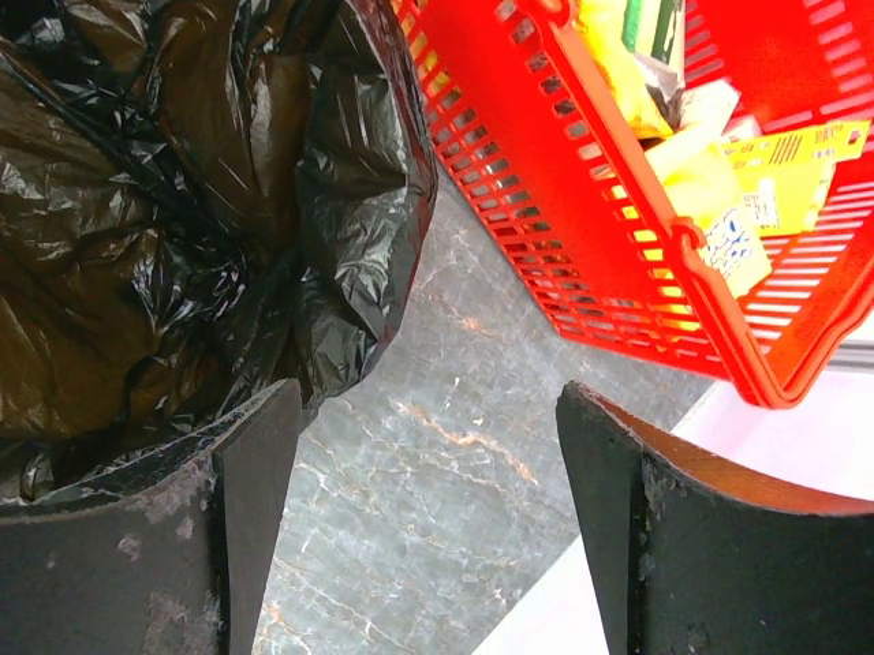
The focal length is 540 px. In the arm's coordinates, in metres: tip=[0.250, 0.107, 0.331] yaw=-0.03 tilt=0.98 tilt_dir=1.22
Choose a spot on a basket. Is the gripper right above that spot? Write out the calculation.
Basket: at (533, 135)
Where the gripper would land: (357, 379)
Gap right in the image ≈ 0.152 m
Gap up in the image ≈ 0.153 m
Image right, in the arm's axes = (cos(yaw), sin(yaw)) = (cos(-0.03), sin(-0.03)) = (1.000, -0.030)
Image up, in the arm's axes = (-sin(yaw), cos(yaw)) = (0.030, 1.000)
Move = gap right * image right + gap up * image up = 0.152 * (1.000, -0.030) + 0.153 * (0.030, 1.000) = (0.157, 0.148) m
Target = tip + move = (0.250, 0.107) + (0.157, 0.148) = (0.407, 0.255) m
Length of the move = sqrt(0.157^2 + 0.148^2) = 0.216 m
Lined up (within 0.02 m)? 0.216 >= 0.02, so no
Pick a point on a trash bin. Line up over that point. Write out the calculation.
Trash bin: at (220, 171)
Where the gripper would land: (357, 379)
Gap right in the image ≈ -0.045 m
Gap up in the image ≈ 0.105 m
Image right, in the arm's axes = (cos(yaw), sin(yaw)) = (cos(-0.03), sin(-0.03)) = (1.000, -0.030)
Image up, in the arm's axes = (-sin(yaw), cos(yaw)) = (0.030, 1.000)
Move = gap right * image right + gap up * image up = -0.045 * (1.000, -0.030) + 0.105 * (0.030, 1.000) = (-0.042, 0.106) m
Target = tip + move = (0.250, 0.107) + (-0.042, 0.106) = (0.208, 0.213) m
Length of the move = sqrt((-0.042)^2 + 0.106^2) = 0.114 m
Lined up before moving (within 0.02 m)? 0.114 >= 0.02, so no
